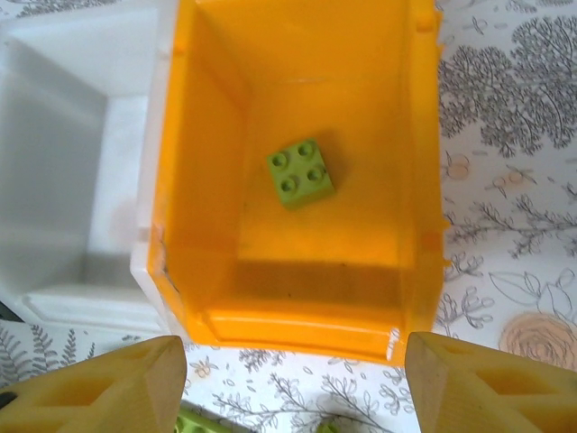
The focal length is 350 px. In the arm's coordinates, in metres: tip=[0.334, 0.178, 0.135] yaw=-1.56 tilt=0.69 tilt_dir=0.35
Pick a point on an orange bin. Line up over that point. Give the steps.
Orange bin: at (335, 275)
Going straight down, the gripper lands at: (337, 323)
Gap right in the image: about -0.006 m
Gap up in the image: about 0.023 m
Image right, in the arm's axes = (cos(yaw), sin(yaw)) = (cos(-1.56), sin(-1.56)) = (0.011, -1.000)
Image up, in the arm's axes = (-sin(yaw), cos(yaw)) = (1.000, 0.011)
Move = gap right * image right + gap up * image up = -0.006 * (0.011, -1.000) + 0.023 * (1.000, 0.011) = (0.023, 0.006) m
Goal = tip + move = (0.334, 0.178) + (0.023, 0.006) = (0.357, 0.184) m
Length of the move = sqrt(0.023^2 + 0.006^2) = 0.024 m
Lined up to begin with (within 0.02 m)? 0.024 >= 0.02, so no
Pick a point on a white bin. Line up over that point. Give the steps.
White bin: at (85, 72)
Going straight down, the gripper lands at: (337, 323)
Gap right in the image: about -0.164 m
Gap up in the image: about 0.161 m
Image right, in the arm's axes = (cos(yaw), sin(yaw)) = (cos(-1.56), sin(-1.56)) = (0.011, -1.000)
Image up, in the arm's axes = (-sin(yaw), cos(yaw)) = (1.000, 0.011)
Move = gap right * image right + gap up * image up = -0.164 * (0.011, -1.000) + 0.161 * (1.000, 0.011) = (0.159, 0.166) m
Goal = tip + move = (0.334, 0.178) + (0.159, 0.166) = (0.493, 0.344) m
Length of the move = sqrt(0.159^2 + 0.166^2) = 0.230 m
Lined up to begin with (within 0.02 m)? 0.230 >= 0.02, so no
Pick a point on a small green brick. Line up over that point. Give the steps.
Small green brick: at (297, 167)
Going straight down, the gripper lands at: (337, 323)
Gap right in the image: about -0.021 m
Gap up in the image: about 0.084 m
Image right, in the arm's axes = (cos(yaw), sin(yaw)) = (cos(-1.56), sin(-1.56)) = (0.011, -1.000)
Image up, in the arm's axes = (-sin(yaw), cos(yaw)) = (1.000, 0.011)
Move = gap right * image right + gap up * image up = -0.021 * (0.011, -1.000) + 0.084 * (1.000, 0.011) = (0.084, 0.022) m
Goal = tip + move = (0.334, 0.178) + (0.084, 0.022) = (0.418, 0.200) m
Length of the move = sqrt(0.084^2 + 0.022^2) = 0.087 m
Lined up to begin with (within 0.02 m)? 0.087 >= 0.02, so no
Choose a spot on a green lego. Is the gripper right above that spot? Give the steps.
Green lego: at (187, 419)
Going straight down, the gripper lands at: (337, 323)
Gap right in the image: about -0.099 m
Gap up in the image: about -0.061 m
Image right, in the arm's axes = (cos(yaw), sin(yaw)) = (cos(-1.56), sin(-1.56)) = (0.011, -1.000)
Image up, in the arm's axes = (-sin(yaw), cos(yaw)) = (1.000, 0.011)
Move = gap right * image right + gap up * image up = -0.099 * (0.011, -1.000) + (-0.061) * (1.000, 0.011) = (-0.062, 0.098) m
Goal = tip + move = (0.334, 0.178) + (-0.062, 0.098) = (0.272, 0.276) m
Length of the move = sqrt((-0.062)^2 + 0.098^2) = 0.116 m
Lined up (within 0.02 m)? 0.116 >= 0.02, so no
